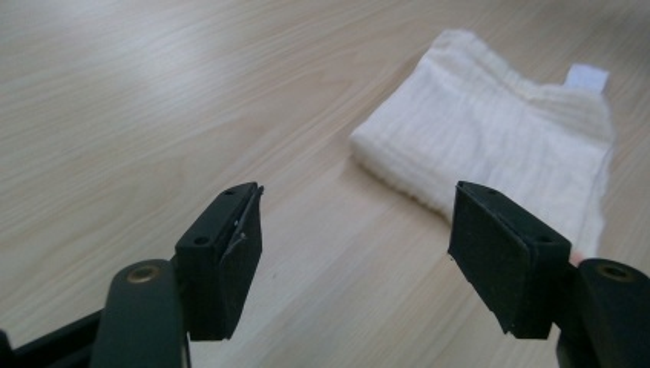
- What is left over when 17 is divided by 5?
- Dividing 17 by 5 leaves a remainder of 2.
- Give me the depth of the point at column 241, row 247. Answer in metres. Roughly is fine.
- That's 0.08m.
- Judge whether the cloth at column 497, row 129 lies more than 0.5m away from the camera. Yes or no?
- No.
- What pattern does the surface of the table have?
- Light wood grain
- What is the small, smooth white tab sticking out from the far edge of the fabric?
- It looks like a label or tag attached to the fabric.
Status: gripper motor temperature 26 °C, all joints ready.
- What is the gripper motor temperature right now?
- 26 °C
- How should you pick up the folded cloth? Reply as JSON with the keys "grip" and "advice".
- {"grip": "gentle pinch", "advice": "Pinch all the layers together at an edge and lift slowly so it stays folded."}
